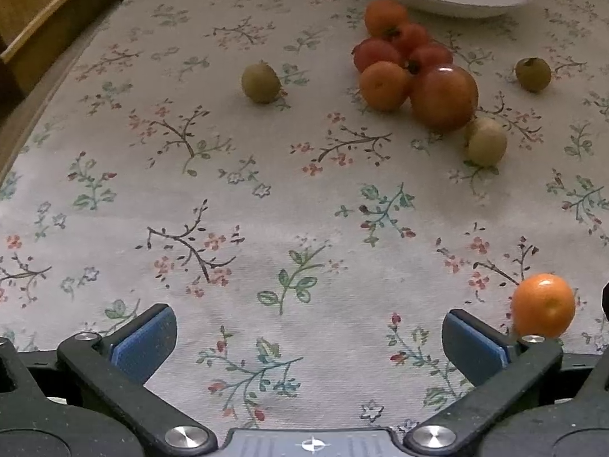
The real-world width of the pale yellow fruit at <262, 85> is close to 2.4 cm.
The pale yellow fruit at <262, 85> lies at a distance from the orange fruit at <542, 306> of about 20.6 cm.
